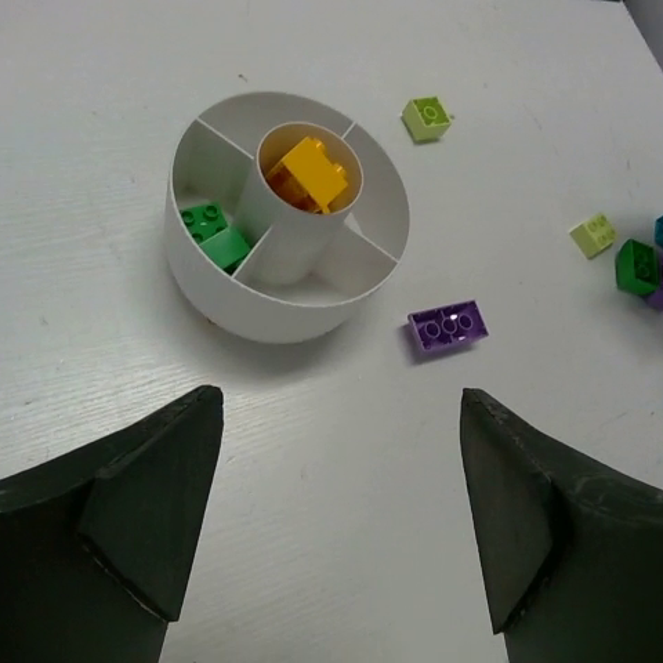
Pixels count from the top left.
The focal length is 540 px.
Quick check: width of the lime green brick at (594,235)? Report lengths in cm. Best guess: 3.8 cm.
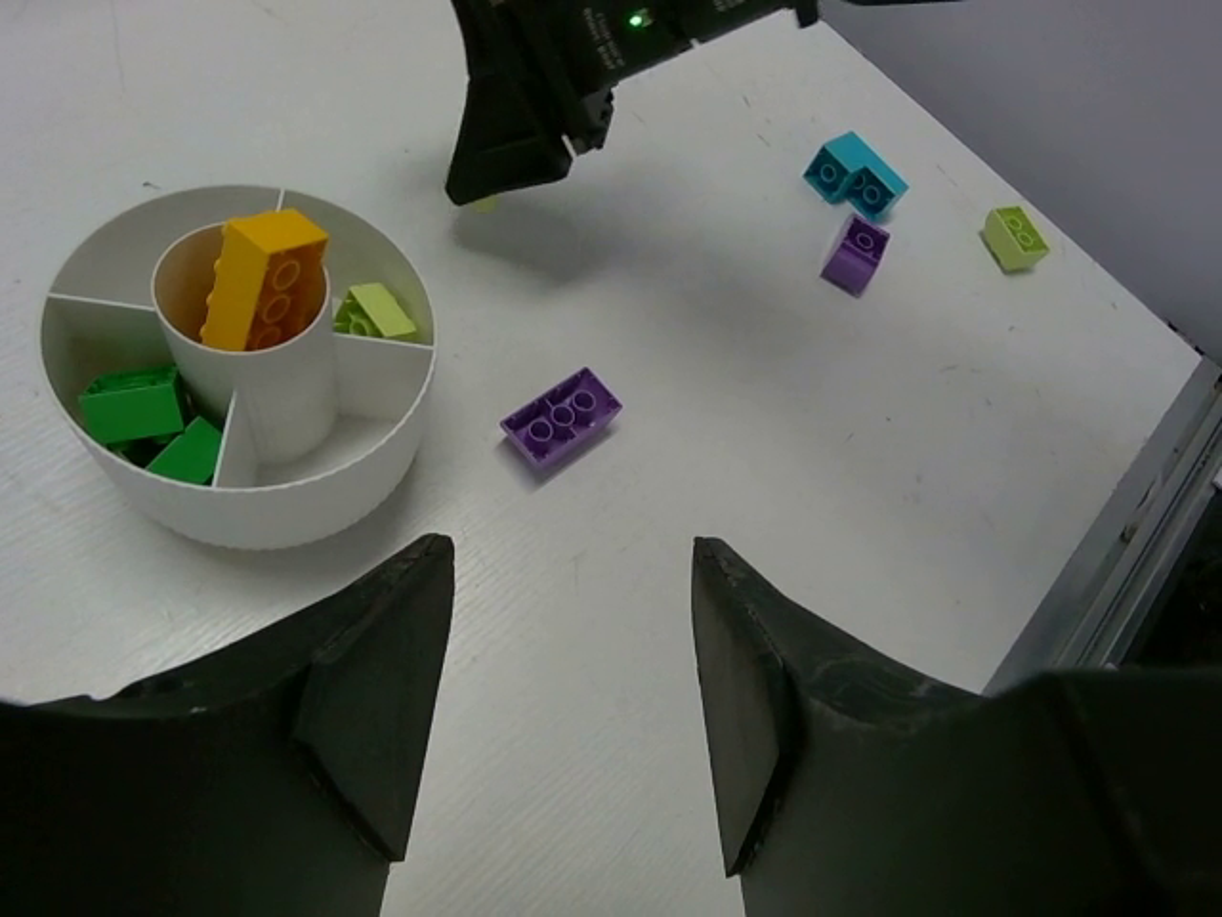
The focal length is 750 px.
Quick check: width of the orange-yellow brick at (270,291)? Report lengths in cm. Best guess: 4.1 cm.
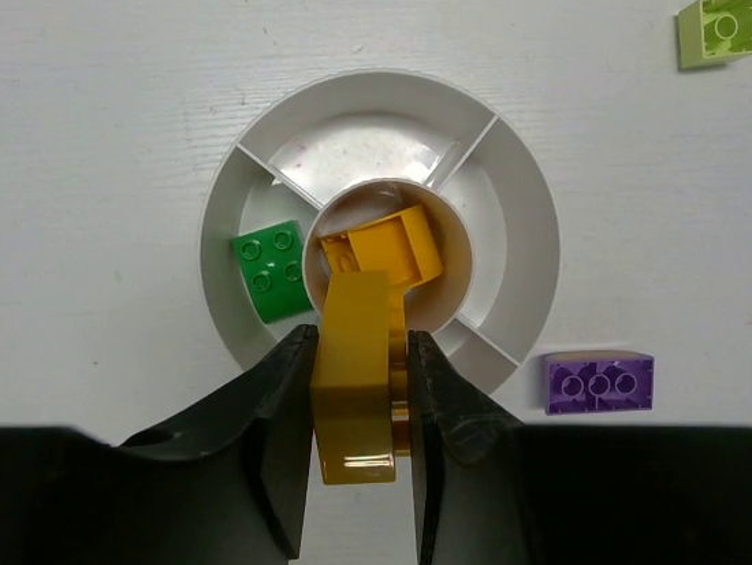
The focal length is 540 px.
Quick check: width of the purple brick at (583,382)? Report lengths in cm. Best guess: 3.4 cm.
